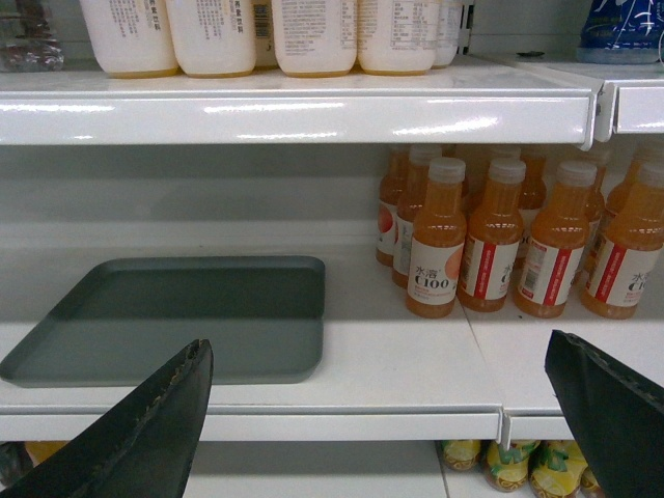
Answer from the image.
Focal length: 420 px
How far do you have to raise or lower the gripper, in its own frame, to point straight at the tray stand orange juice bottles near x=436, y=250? The gripper's vertical error to the tray stand orange juice bottles near x=436, y=250, expressed in its own frame, is 17.1 centimeters down.
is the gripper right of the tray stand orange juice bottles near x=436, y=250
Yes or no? no
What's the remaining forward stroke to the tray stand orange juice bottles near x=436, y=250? Only counting the approach direction, the tray stand orange juice bottles near x=436, y=250 is forward of the fingertip plane by 35.8 centimeters.
